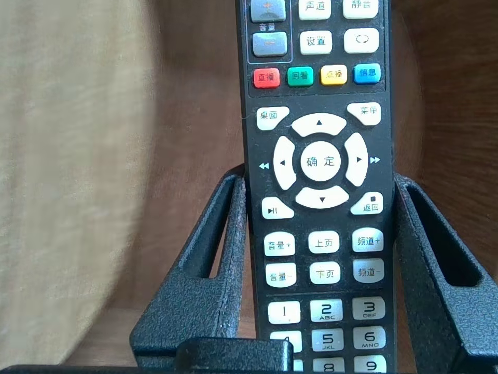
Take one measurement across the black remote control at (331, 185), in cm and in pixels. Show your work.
True size ≈ 4.5 cm
Opposite edges: (247, 187), (393, 184)
Size in the image = √((393 − 247)² + (187 − 184)²) = 146 px
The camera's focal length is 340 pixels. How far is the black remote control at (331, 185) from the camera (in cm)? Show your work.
Depth = focal length × true size ÷ size in the image = 340 × 4.5 ÷ 146 = 10.5 cm
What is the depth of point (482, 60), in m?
0.19
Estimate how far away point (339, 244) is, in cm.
10.7
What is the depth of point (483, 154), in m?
0.20
